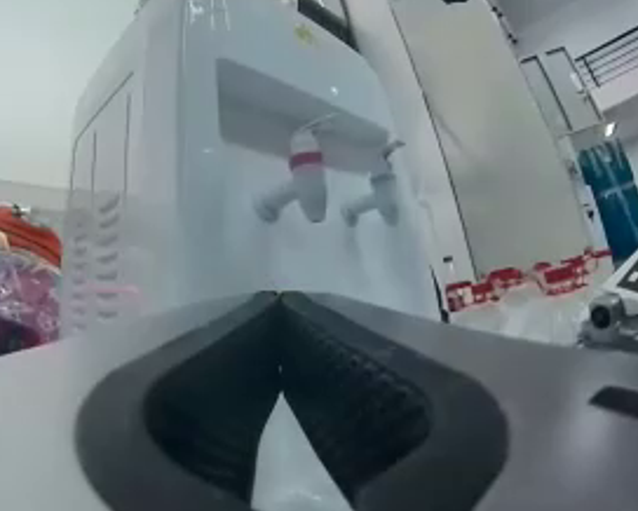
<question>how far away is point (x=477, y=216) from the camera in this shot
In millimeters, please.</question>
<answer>1352 millimeters</answer>
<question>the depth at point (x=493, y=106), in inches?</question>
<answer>49 inches</answer>
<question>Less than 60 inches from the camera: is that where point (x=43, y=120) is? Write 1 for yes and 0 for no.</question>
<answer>1</answer>
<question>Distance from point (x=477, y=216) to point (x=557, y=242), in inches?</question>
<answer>12 inches</answer>
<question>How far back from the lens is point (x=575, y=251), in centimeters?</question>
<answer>115 centimeters</answer>
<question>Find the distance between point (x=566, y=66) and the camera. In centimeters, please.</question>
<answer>131 centimeters</answer>
